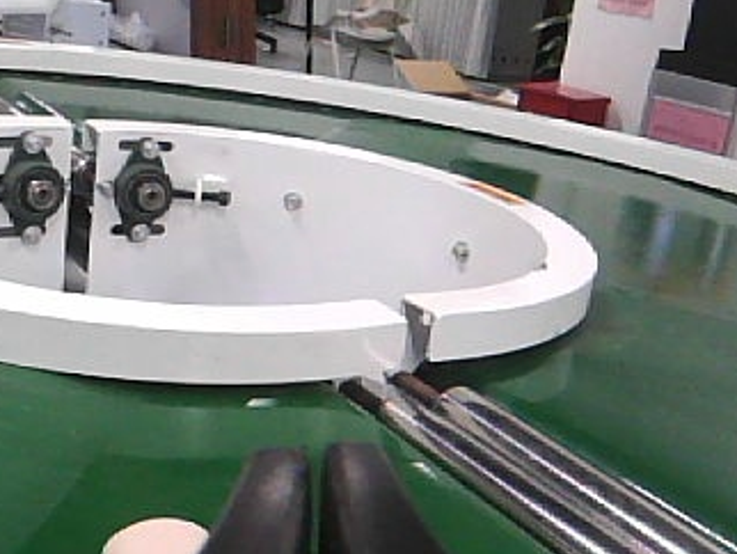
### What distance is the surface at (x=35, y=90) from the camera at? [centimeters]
143.8 cm from the camera.

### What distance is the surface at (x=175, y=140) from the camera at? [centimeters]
113.2 cm from the camera.

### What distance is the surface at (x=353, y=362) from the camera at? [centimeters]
66.2 cm from the camera.

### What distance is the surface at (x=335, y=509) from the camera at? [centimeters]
10.4 cm from the camera.

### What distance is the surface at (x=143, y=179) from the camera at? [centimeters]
110.7 cm from the camera.

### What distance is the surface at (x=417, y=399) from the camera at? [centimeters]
67.0 cm from the camera.

